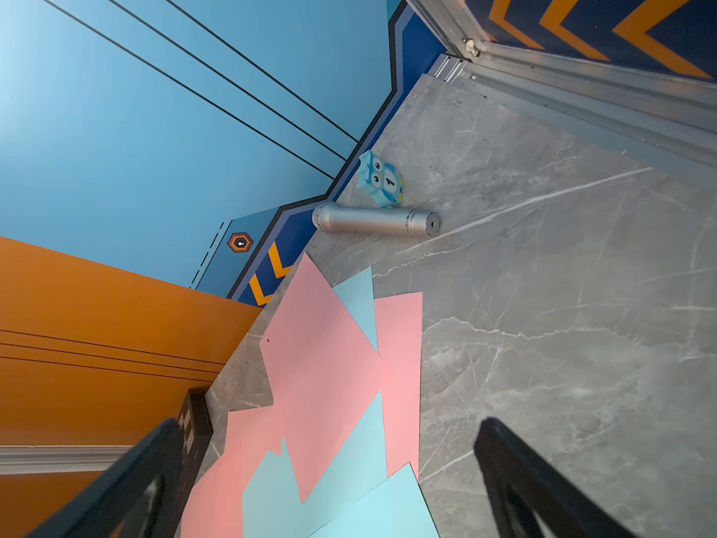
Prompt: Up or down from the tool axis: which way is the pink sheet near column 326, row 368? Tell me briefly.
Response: Shift down.

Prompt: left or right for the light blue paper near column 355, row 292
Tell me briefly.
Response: Right, that's it.

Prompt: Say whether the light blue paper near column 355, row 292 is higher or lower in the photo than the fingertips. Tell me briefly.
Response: In the photo, the light blue paper near column 355, row 292 appears higher than the fingertips.

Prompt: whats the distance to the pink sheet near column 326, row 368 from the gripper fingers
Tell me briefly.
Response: approx 357 mm

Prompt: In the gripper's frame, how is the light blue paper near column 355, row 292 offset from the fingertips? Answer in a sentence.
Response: Move the gripper 34 mm to the right, 143 mm down and 311 mm forward.

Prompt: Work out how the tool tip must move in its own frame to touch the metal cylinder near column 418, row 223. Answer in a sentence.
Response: It's 98 mm to the right, 28 mm down and 264 mm forward.

